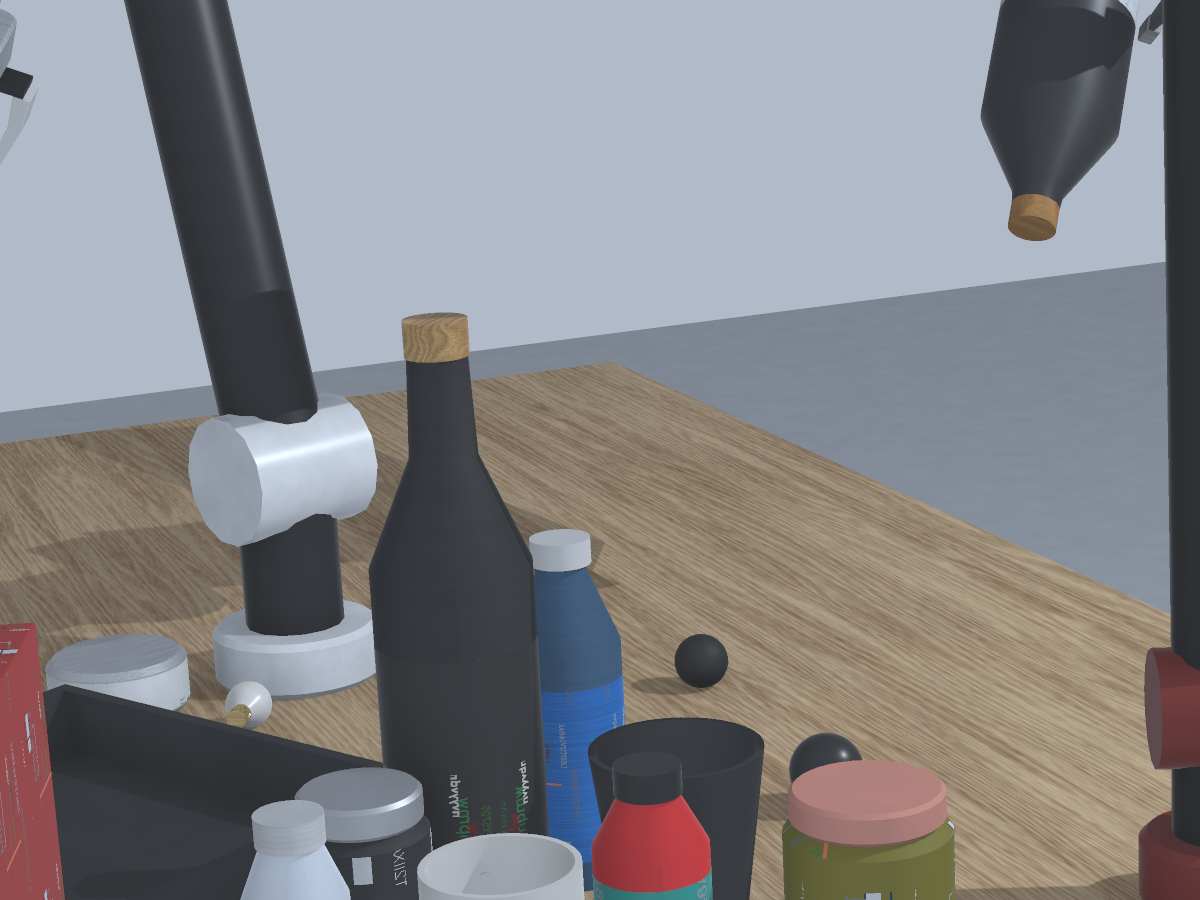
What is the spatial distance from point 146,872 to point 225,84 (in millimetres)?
503

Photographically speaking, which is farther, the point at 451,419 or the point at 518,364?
the point at 518,364

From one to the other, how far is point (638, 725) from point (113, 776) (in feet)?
1.239

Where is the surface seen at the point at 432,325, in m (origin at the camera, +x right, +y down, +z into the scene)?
(-0.075, -0.056, 1.181)

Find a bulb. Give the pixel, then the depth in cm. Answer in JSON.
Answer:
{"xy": [248, 705], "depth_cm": 155.8}

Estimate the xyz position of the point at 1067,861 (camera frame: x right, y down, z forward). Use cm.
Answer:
(23.3, 20.5, 131.9)

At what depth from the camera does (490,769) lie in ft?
3.970

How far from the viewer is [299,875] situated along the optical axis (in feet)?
3.576

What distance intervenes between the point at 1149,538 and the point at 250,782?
311.6cm

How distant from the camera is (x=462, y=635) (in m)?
1.192

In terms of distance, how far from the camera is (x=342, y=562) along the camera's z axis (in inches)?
75.32

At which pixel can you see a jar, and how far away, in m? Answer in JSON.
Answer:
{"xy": [373, 829], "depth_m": 1.158}

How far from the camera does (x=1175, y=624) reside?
1.231 metres

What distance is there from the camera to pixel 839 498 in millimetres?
2015

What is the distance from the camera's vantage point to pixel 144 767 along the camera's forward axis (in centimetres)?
150.2

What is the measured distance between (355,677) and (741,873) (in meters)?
0.465

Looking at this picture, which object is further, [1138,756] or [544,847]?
[1138,756]

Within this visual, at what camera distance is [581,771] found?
129.8 centimetres

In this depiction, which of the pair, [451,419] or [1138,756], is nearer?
[451,419]
